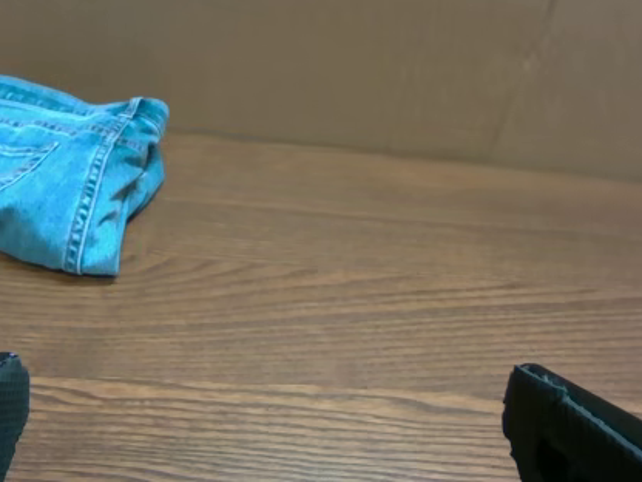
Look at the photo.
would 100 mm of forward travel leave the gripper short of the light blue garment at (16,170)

Yes.

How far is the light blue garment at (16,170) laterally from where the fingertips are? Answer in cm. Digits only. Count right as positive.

-19.2

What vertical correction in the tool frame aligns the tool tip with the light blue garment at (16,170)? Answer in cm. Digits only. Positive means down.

7.1

